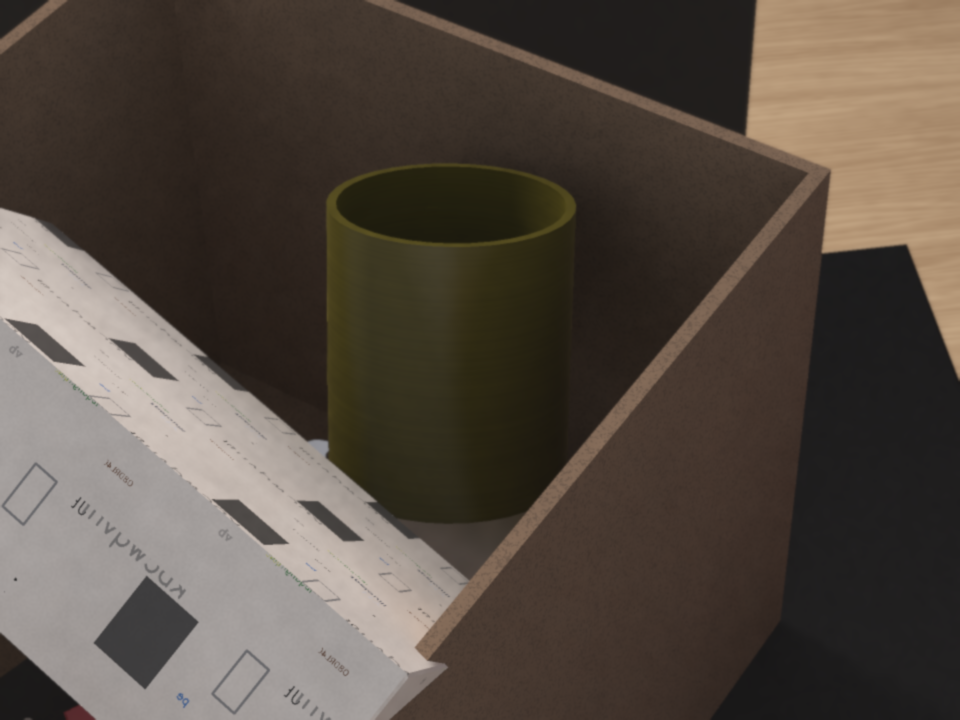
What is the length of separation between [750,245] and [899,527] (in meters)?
0.246

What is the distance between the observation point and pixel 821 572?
919 mm

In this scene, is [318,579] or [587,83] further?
[587,83]

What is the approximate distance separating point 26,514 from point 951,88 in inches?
79.89

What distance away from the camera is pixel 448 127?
827mm

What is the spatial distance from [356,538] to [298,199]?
239mm

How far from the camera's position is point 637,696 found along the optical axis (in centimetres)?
78.5

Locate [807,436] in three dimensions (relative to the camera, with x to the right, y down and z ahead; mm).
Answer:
(130, 30, 968)

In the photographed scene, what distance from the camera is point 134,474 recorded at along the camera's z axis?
1.996 ft

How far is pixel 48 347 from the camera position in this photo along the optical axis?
2.062 ft

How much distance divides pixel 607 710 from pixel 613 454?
0.394 ft

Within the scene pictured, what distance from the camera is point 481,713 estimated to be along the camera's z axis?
0.666m

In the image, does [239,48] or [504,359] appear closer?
[504,359]

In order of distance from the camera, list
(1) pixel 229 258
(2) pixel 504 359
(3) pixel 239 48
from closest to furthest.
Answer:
1. (2) pixel 504 359
2. (3) pixel 239 48
3. (1) pixel 229 258

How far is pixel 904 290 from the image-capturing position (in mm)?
1026

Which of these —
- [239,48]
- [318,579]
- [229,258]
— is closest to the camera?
[318,579]

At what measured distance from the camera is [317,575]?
2.018 feet

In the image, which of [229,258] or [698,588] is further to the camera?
[229,258]

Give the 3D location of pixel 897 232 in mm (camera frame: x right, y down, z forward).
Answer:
(406, -124, 2372)

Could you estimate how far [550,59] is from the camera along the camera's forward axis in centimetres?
135.3

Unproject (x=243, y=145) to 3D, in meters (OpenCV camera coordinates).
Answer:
(-0.087, -0.079, 0.898)

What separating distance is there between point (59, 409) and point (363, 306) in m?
0.156

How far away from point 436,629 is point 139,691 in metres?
0.077
